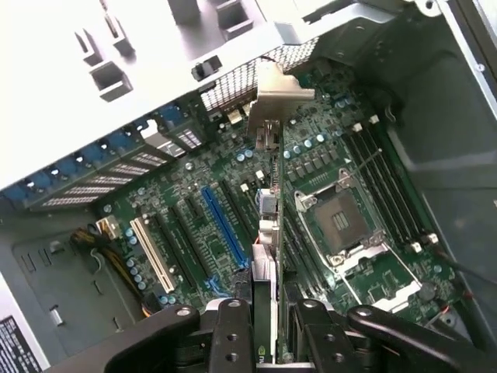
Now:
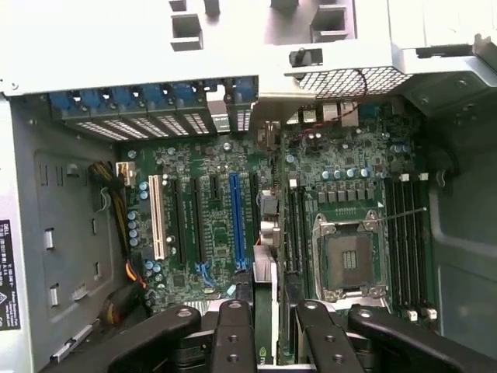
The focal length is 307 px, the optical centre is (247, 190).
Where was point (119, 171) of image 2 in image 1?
[101, 229]
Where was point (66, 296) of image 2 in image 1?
hidden
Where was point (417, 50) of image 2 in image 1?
[304, 18]
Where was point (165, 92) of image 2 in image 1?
[103, 146]
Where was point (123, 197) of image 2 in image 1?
[116, 250]
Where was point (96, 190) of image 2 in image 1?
[87, 255]
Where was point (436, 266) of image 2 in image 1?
[420, 194]
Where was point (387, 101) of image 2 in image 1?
[314, 66]
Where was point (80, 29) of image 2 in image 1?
[16, 117]
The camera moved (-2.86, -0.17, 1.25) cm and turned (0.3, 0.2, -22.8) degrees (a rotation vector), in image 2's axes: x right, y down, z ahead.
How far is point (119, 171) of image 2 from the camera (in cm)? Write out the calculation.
Match in image 1: (101, 229)
Lens distortion: small
Corrected for the turn = (101, 229) rotated by (-0.3, -0.2, 22.8) degrees = (96, 171)
Shift in x = 96 - 119 = -23 px
Pixels from centre = 96 - 247 = -151 px
Depth = (focal length * move right - pixels from centre * move ahead) / shift = (307 * (-2.86) - (-151) * 1.25) / (-23) = (-878.02 - (-188.75)) / (-23) = -689.27 / (-23) = 30.0 cm
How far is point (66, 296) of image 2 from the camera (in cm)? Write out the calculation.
Match in image 1: hidden, so can't triangulate
Estimated depth ~ 21.7 cm
